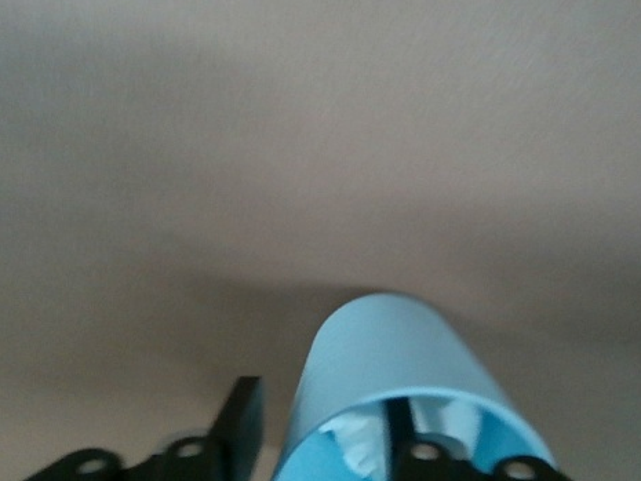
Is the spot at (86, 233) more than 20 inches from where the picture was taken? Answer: No
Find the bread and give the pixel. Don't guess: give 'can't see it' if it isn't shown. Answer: can't see it
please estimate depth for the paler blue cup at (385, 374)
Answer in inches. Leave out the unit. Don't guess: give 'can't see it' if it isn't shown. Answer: 5.4
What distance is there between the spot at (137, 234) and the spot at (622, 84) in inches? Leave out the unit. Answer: 7.1
